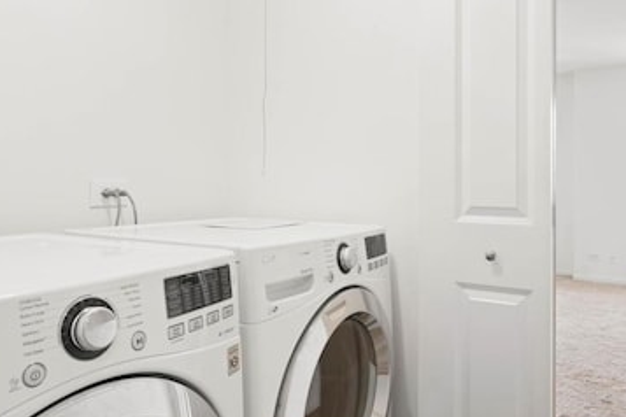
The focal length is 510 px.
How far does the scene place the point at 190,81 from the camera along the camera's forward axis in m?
2.00

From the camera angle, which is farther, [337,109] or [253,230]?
[337,109]

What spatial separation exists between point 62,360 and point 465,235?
1115 millimetres

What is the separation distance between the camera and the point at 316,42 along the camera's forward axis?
1.93m

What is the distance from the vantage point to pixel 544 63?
1349 mm

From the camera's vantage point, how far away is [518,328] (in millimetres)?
1415

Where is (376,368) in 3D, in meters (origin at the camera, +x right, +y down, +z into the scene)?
(0.20, 0.49, 1.56)

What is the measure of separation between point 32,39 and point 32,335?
3.81 ft

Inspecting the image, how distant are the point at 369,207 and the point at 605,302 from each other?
4128 mm

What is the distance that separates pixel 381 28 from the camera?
70.3 inches

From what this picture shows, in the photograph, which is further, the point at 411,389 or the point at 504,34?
the point at 411,389

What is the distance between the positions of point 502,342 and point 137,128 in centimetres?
138

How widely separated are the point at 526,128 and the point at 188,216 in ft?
4.12

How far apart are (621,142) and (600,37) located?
1.70 metres

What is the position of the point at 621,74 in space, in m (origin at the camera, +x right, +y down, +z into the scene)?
(3.63, -1.58, 5.71)

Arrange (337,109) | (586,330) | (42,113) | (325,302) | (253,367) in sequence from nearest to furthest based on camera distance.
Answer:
(253,367) → (325,302) → (42,113) → (337,109) → (586,330)

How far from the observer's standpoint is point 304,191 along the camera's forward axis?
198 centimetres

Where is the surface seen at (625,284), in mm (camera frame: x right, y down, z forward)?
(3607, 874, 5697)

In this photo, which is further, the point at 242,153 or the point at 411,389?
the point at 242,153

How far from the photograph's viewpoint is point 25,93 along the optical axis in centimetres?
150

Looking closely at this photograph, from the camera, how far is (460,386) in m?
1.51

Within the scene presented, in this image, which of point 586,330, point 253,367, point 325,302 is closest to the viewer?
point 253,367

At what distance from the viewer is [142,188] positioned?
6.02 feet
